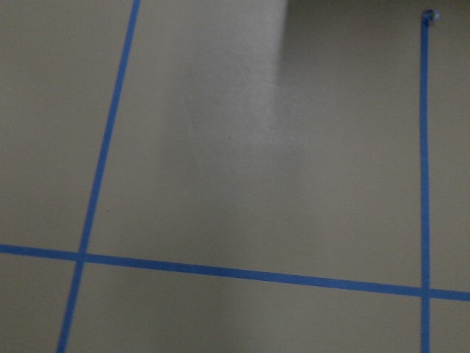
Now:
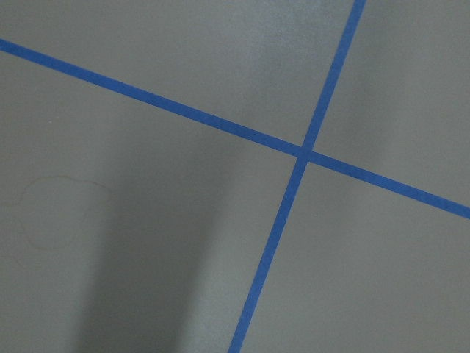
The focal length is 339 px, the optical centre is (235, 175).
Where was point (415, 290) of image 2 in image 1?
out of view
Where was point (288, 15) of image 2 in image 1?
[376, 188]
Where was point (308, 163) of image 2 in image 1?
[430, 297]
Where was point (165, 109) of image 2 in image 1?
[308, 283]
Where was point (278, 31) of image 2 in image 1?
[373, 202]
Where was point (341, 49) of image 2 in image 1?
[422, 203]
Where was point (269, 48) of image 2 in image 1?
[370, 216]
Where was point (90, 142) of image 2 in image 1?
[258, 325]
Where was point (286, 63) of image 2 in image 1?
[386, 224]
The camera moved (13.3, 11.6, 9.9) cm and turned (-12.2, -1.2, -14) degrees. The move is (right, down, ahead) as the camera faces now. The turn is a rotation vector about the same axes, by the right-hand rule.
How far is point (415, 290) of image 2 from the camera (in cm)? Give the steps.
In image 1: out of view, so can't triangulate
Estimated depth ≈ 30.8 cm
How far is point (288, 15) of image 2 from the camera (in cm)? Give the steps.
In image 1: (376, 188)
Lens distortion: small
Without the rotation = (376, 188) rotated by (12.2, 1.2, 14) degrees = (386, 151)
Parallax in y = 151 - 15 = 136 px
Pixels from centre = 151 - 175 = -24 px
Depth = (focal length * move down - pixels from centre * move ahead) / parallax = (339 * 11.6 - (-24) * 9.9) / 136 = (3932.4 - (-237.6)) / 136 = 4170 / 136 = 30.7 cm
